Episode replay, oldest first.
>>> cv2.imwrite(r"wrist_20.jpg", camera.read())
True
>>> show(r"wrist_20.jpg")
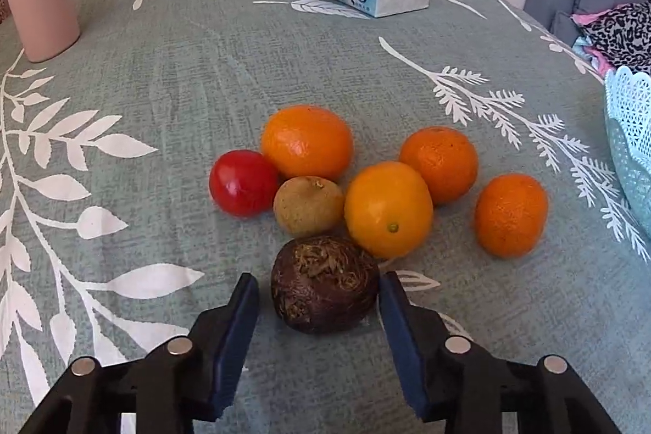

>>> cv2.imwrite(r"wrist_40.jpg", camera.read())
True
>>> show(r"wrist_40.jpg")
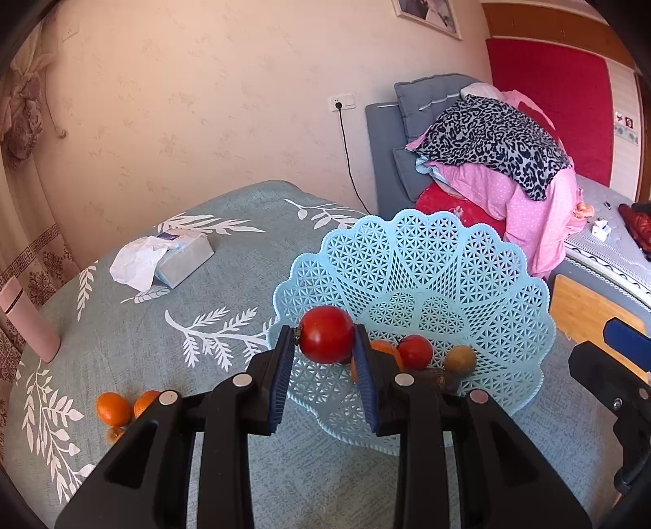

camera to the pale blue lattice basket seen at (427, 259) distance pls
0.237 m.
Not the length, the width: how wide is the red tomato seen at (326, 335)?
0.025 m.
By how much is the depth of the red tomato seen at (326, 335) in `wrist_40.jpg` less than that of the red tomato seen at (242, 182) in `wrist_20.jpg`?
0.026 m.
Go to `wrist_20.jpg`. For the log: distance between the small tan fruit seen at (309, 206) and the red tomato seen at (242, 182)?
0.029 m.
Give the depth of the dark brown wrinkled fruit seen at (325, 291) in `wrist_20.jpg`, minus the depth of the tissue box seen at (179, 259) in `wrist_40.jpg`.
-0.206 m.
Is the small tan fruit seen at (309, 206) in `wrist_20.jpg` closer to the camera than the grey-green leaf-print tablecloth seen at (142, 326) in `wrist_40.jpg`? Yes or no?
Yes.
